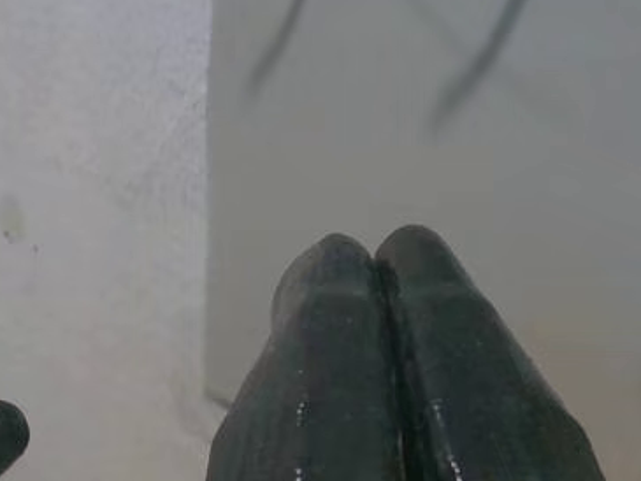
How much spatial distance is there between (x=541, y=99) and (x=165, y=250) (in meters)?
0.159

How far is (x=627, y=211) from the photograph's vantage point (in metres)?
0.143

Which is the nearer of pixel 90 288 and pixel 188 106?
pixel 188 106

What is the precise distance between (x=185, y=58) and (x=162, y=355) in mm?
116

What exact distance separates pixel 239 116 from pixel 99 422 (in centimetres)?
17.9

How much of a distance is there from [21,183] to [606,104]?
27.6 centimetres

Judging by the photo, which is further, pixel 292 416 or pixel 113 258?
pixel 113 258

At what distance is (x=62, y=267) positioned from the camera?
32.3 centimetres

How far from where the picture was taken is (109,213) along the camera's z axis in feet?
0.944

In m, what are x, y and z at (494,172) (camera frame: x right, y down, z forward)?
(0.040, -0.015, 0.162)

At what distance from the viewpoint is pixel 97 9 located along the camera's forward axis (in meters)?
0.265

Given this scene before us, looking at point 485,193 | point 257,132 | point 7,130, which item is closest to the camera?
point 485,193

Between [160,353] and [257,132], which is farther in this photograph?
[160,353]

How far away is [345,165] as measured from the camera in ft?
0.631

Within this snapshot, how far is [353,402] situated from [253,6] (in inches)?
6.60

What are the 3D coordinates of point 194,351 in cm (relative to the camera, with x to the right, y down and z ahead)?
(-4.7, 4.1, 26.5)

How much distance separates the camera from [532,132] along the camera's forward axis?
0.503ft

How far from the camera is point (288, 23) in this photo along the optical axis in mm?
198

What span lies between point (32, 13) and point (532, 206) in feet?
0.775

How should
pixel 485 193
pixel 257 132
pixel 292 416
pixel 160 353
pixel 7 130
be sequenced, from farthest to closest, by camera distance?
pixel 7 130 > pixel 160 353 > pixel 257 132 > pixel 485 193 > pixel 292 416

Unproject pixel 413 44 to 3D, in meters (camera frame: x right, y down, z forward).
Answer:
(0.022, -0.047, 0.170)

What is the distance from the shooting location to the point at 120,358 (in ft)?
0.995

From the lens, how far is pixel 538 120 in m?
0.152
